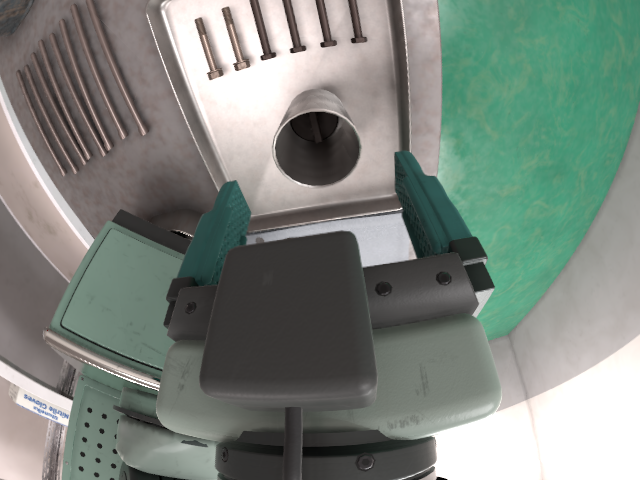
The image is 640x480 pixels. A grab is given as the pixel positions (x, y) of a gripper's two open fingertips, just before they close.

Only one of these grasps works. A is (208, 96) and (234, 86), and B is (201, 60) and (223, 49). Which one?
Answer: B

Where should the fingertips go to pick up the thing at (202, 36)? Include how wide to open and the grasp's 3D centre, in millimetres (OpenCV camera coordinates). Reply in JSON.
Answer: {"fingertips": [[195, 52], [223, 43]], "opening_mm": 30, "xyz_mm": [-105, -183, 182]}

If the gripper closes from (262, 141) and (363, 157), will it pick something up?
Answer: Yes

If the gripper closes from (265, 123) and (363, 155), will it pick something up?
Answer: Yes

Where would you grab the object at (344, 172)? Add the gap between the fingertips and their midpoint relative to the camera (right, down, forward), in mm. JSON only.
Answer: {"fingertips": [[264, 138], [370, 136]], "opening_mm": 90, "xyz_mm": [-2, -87, 206]}

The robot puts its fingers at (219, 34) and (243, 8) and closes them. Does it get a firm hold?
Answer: Yes

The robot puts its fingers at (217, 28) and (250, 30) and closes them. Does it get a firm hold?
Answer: Yes

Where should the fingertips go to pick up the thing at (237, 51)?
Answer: [[219, 41], [250, 33]]

